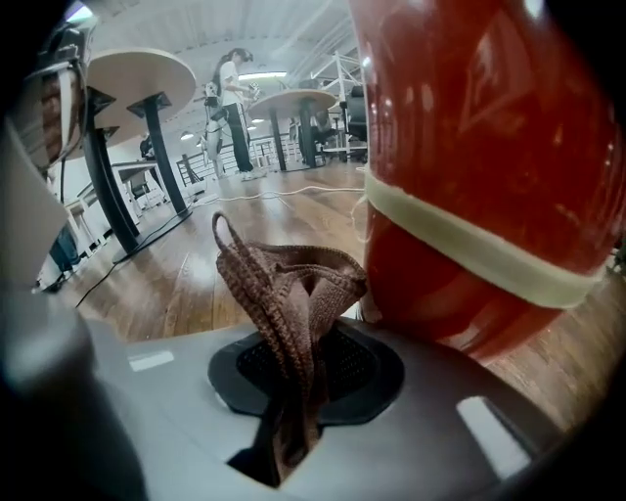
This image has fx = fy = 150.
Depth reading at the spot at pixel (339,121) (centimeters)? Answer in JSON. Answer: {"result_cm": 188.7}
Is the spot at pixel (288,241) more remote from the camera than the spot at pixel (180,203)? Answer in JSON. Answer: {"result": false}
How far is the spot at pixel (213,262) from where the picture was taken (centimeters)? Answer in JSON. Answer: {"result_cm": 28.2}
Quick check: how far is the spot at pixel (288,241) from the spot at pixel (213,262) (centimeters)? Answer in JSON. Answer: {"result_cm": 17.1}
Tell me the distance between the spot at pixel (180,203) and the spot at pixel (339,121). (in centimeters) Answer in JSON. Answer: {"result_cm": 242.8}
